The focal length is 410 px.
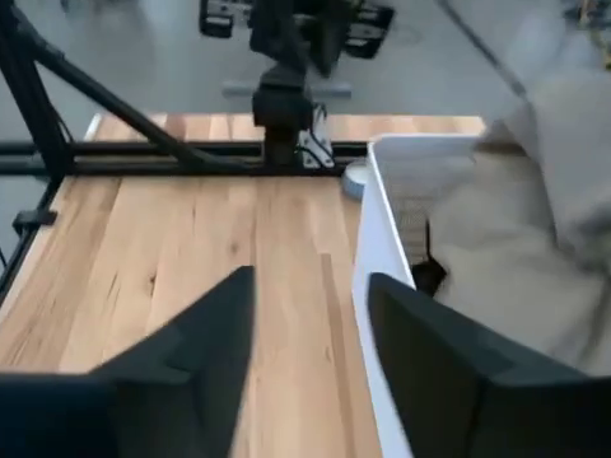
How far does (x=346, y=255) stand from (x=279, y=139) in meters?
0.21

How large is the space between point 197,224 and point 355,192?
0.25 meters

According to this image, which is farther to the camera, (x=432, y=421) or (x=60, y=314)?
(x=60, y=314)

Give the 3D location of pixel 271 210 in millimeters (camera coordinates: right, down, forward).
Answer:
(-52, -28, 620)

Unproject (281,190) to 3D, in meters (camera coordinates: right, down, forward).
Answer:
(-0.039, -0.061, 0.650)

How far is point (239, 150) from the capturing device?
0.69 m

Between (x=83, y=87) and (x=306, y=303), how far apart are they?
41.5 cm

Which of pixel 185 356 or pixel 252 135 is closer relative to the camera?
pixel 185 356

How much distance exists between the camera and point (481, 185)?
0.41 metres

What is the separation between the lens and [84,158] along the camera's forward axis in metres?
0.65

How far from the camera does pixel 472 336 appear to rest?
7.3 cm

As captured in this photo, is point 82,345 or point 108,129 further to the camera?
point 108,129

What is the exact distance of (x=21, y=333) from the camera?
451 mm

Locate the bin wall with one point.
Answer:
(378,216)

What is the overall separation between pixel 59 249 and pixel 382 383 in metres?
0.45

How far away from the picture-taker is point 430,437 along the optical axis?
0.252 feet

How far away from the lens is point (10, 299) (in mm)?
479

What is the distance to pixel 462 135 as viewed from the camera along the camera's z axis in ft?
1.31
